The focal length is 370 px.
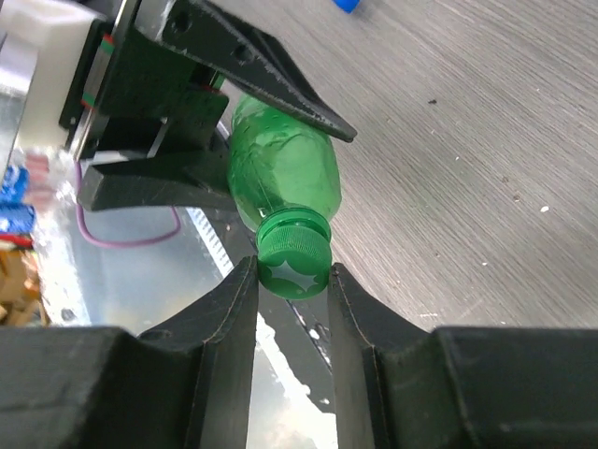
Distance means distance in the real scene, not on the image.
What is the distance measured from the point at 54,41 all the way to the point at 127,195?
0.228 ft

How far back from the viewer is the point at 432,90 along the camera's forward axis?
1.098 ft

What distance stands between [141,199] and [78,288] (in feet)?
2.139

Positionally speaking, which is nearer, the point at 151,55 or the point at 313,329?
the point at 151,55

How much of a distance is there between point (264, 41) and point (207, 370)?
183 mm

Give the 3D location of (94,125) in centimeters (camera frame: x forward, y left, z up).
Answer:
(15.9, 9.0, 4.3)

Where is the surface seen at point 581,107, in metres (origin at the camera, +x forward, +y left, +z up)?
(0.271, -0.210, 0.087)

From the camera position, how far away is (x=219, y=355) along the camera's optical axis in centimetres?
6.7

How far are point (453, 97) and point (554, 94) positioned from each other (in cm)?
7.5

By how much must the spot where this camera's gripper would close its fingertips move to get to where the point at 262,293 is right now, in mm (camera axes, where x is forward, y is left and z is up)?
(291, 43, -65)

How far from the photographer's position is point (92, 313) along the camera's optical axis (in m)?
0.677

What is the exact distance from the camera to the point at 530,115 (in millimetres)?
290

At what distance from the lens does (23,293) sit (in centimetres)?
245.9

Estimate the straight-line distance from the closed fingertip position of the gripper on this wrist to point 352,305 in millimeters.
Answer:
57

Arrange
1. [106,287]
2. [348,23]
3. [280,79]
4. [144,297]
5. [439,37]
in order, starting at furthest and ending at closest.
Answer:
[106,287]
[144,297]
[348,23]
[439,37]
[280,79]

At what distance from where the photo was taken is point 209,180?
20.8 cm

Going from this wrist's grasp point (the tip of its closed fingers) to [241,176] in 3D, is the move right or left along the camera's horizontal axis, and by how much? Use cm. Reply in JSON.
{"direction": "left", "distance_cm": 2.6}

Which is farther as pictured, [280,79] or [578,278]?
[578,278]

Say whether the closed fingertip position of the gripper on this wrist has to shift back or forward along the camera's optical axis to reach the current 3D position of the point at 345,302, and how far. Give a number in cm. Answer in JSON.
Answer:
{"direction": "back", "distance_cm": 5.2}

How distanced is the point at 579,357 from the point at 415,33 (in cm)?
37.8

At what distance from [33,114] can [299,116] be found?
0.376 ft

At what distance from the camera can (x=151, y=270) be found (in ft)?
1.878

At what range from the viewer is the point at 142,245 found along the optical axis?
0.588 m

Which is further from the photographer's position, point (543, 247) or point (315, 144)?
point (543, 247)

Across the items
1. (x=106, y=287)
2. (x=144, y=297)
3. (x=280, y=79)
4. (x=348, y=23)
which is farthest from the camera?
(x=106, y=287)

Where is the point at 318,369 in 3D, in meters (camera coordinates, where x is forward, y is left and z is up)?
(0.392, -0.019, -0.157)

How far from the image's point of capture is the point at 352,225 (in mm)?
377
